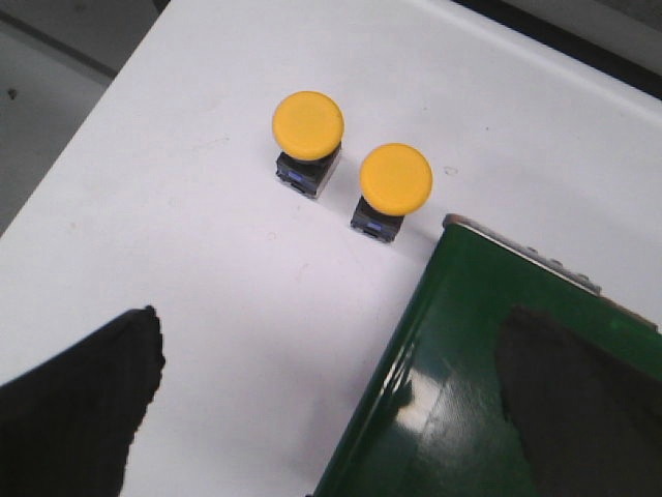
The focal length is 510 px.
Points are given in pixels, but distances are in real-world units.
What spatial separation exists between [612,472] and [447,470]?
18.4 centimetres

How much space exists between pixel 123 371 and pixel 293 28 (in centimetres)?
31.9

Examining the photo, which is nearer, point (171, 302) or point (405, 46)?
point (171, 302)

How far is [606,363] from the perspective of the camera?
0.083m

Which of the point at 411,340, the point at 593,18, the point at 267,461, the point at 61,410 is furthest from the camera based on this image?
the point at 593,18

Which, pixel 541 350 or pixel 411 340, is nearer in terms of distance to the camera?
pixel 541 350

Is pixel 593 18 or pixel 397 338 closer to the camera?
pixel 397 338

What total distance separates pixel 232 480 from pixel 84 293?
0.144m

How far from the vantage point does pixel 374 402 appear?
0.244 metres

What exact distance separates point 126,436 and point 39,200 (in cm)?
28.4

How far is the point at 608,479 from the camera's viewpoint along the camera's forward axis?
0.238 feet

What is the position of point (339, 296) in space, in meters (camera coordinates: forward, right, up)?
(0.320, 0.005, -0.045)

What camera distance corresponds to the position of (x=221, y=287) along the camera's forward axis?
12.60 inches

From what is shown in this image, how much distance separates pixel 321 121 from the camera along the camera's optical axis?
0.267m

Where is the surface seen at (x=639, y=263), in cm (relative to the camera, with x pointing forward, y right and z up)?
(32.9, 19.8, -2.4)

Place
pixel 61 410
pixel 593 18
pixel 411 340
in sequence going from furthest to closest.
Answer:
pixel 593 18, pixel 411 340, pixel 61 410

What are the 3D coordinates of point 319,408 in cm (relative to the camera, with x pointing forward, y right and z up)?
(30.5, -0.8, -10.9)

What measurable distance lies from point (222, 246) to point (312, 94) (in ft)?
0.381

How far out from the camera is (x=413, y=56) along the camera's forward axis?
14.20 inches

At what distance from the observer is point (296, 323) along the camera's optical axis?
31.6 cm

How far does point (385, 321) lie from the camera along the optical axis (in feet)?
1.042

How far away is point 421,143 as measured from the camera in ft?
1.134

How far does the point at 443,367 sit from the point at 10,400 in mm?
207
